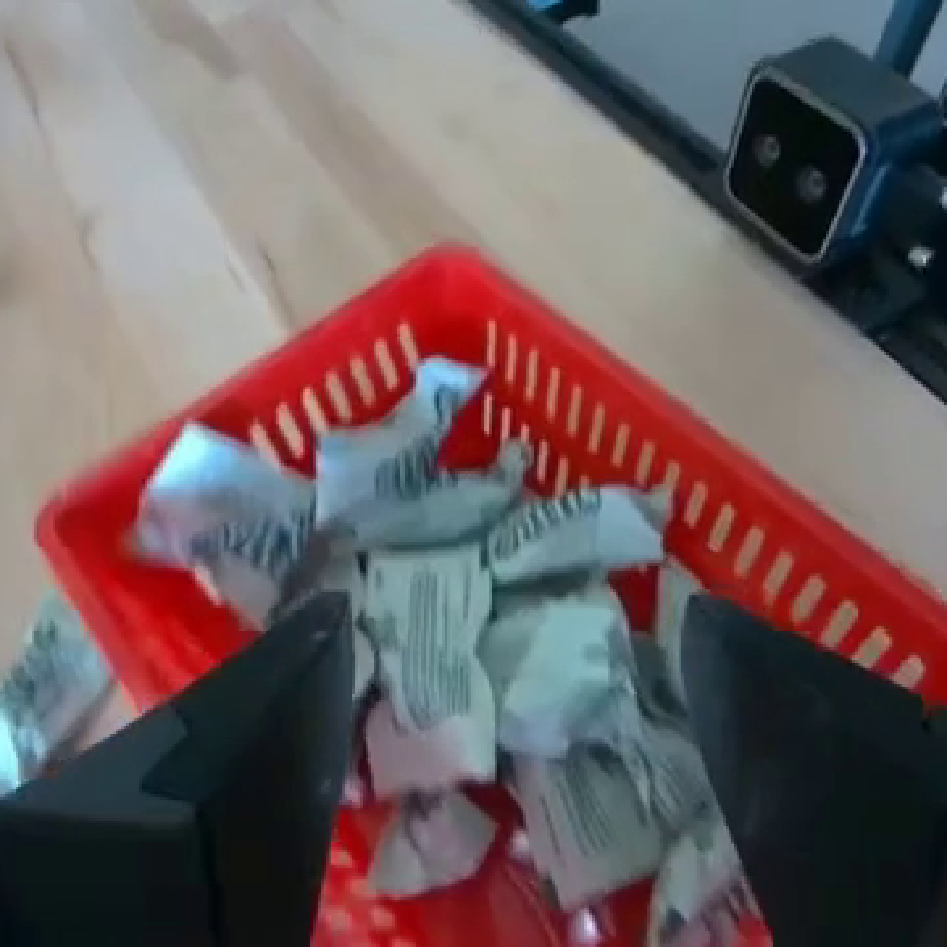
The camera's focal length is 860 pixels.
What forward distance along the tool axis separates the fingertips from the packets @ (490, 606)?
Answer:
6.9 cm.
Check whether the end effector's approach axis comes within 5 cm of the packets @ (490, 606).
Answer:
Yes.
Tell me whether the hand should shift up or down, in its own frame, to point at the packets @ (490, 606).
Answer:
Down.
